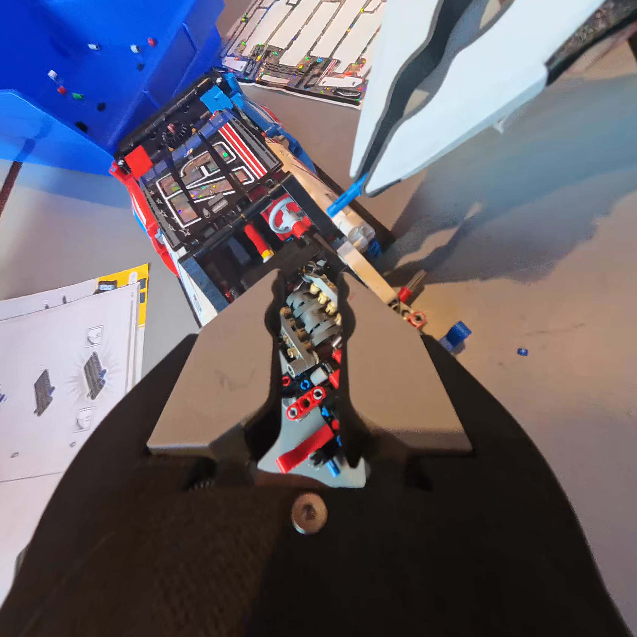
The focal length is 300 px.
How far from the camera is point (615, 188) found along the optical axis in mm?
173

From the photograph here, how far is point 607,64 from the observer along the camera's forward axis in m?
0.19

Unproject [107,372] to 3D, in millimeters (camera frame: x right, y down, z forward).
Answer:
(-161, 40, 227)

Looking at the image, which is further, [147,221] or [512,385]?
[147,221]

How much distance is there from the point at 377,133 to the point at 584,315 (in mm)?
144

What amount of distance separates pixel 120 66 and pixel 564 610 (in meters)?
0.54

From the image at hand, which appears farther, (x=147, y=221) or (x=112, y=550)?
(x=147, y=221)

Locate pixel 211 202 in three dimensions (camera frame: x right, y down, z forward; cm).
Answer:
(-5.8, -6.3, 15.8)

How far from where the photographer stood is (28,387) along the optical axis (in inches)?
9.54

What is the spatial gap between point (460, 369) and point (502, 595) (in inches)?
1.90

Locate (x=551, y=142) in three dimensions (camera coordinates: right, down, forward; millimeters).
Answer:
(148, -113, 190)

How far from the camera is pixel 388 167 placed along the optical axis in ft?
0.38

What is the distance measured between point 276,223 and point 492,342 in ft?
0.44

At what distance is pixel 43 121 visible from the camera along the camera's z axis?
21.6cm

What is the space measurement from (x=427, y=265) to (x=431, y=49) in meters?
0.11

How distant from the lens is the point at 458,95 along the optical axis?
9.5cm

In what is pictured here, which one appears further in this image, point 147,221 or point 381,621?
point 147,221

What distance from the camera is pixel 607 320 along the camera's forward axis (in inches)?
6.24

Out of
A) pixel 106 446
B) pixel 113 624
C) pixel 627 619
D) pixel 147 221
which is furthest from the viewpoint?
pixel 147 221

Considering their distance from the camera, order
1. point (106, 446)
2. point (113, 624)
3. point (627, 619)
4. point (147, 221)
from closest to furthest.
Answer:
1. point (113, 624)
2. point (106, 446)
3. point (627, 619)
4. point (147, 221)

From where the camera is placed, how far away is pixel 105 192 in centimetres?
29.0

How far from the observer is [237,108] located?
0.659 ft

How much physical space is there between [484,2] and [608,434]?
190 mm
